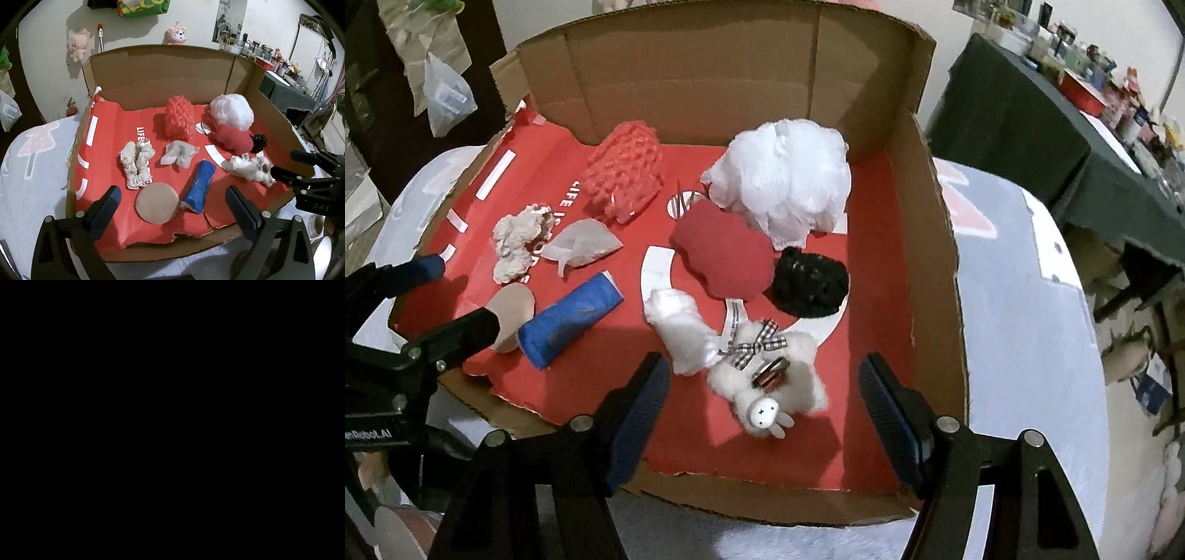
Along the camera's viewing axis, the blue roll seen at (x=200, y=186) is 157 millimeters out.
Depth-wise, of the rabbit seen at (x=250, y=169) and the cardboard box seen at (x=164, y=73), the nearer is the rabbit.
Compared with the white tissue seen at (x=180, y=153), the spot at pixel (x=196, y=103) is farther from the lens by 107 millimeters.
The real-world distance between the rabbit seen at (x=250, y=169) and the white tissue seen at (x=180, y=153) is approximately 112 millimeters.
